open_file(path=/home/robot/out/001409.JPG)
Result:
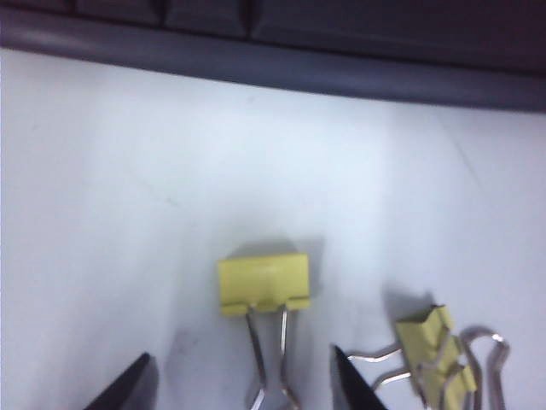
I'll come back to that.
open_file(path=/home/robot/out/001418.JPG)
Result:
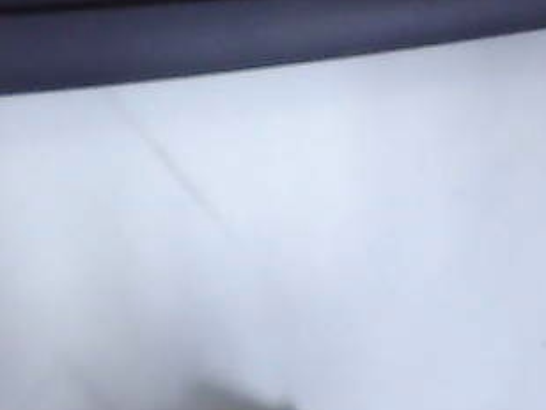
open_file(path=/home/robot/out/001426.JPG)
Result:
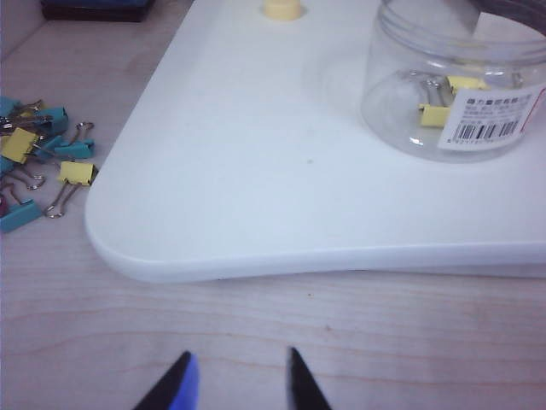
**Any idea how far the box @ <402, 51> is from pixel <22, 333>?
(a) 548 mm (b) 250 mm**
(b) 250 mm

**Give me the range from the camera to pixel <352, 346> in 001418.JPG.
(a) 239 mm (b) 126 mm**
(b) 126 mm

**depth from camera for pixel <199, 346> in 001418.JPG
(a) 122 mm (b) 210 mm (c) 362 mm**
(a) 122 mm

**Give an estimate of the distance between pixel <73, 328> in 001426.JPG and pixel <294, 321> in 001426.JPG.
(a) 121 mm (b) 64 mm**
(a) 121 mm

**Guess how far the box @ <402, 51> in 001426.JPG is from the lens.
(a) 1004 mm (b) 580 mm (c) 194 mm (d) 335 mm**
(c) 194 mm

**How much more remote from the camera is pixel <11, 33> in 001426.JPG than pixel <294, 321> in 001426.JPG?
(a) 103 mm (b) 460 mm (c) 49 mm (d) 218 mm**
(d) 218 mm

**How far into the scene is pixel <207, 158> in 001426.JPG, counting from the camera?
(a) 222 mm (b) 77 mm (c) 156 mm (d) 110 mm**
(a) 222 mm

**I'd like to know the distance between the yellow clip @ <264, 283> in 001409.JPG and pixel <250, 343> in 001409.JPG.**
18 mm

